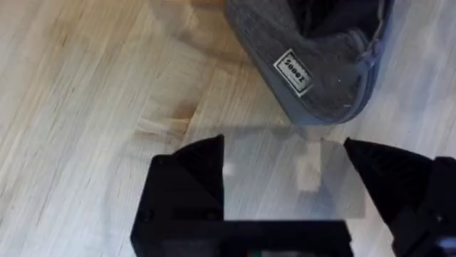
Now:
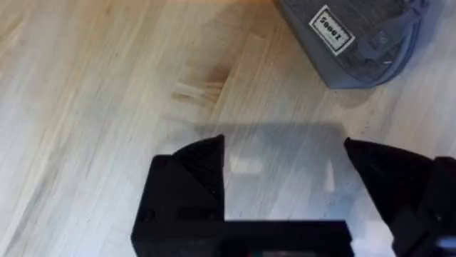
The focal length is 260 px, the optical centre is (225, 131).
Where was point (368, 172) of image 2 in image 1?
on the gripper
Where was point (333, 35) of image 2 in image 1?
[297, 77]
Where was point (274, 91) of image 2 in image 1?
[241, 127]
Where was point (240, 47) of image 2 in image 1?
[206, 83]
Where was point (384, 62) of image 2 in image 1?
[344, 105]
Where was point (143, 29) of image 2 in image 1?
[103, 62]
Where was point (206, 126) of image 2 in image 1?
hidden
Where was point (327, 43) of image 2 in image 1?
[291, 85]
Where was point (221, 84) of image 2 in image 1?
[188, 120]
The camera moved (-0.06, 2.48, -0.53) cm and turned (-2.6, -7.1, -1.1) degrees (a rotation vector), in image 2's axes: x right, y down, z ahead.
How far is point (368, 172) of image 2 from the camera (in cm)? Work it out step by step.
In image 1: it moves with the camera, so can't triangulate
Depth ≈ 17.9 cm
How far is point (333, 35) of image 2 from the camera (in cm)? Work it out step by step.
In image 1: (297, 77)
Lens distortion: small
With the camera's turn undone = (297, 77) rotated by (2.6, 7.1, 1.1) degrees = (335, 64)
Shift in y = 64 − 35 = 29 px
Pixels from centre = 64 − 131 = -67 px
Depth = (focal length × move down − pixels from centre × move ahead) ÷ shift = (260 × 2.48 − (-67) × (-0.53)) ÷ 29 = (644.8 − 35.51) ÷ 29 = 609.29 ÷ 29 = 21.0 cm
